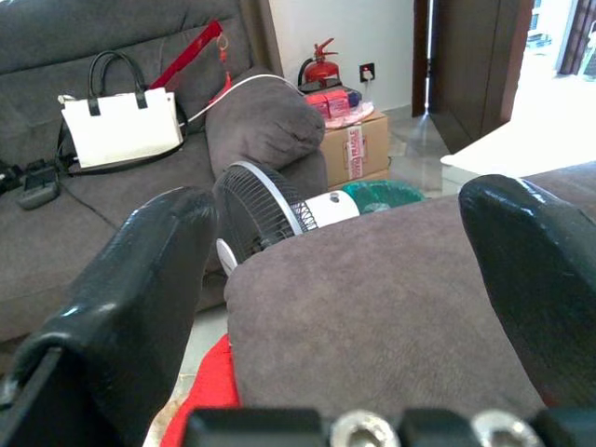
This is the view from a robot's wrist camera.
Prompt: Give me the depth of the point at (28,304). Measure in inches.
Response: approximately 34.2 in

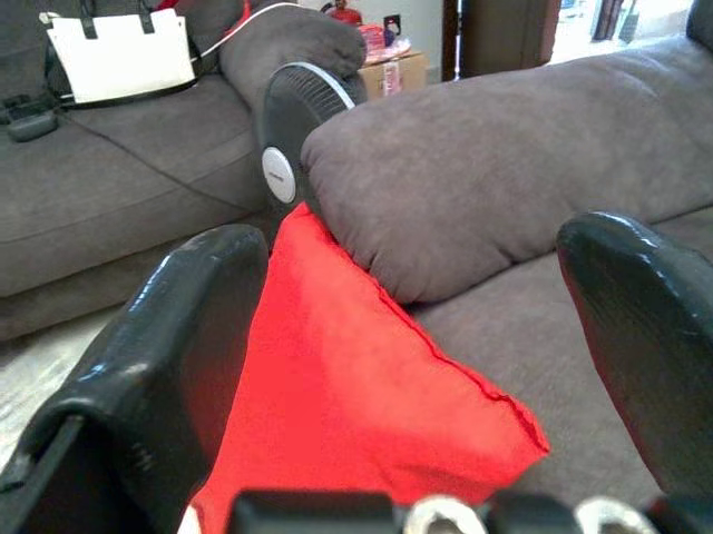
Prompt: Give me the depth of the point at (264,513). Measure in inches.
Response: approximately 1.9 in

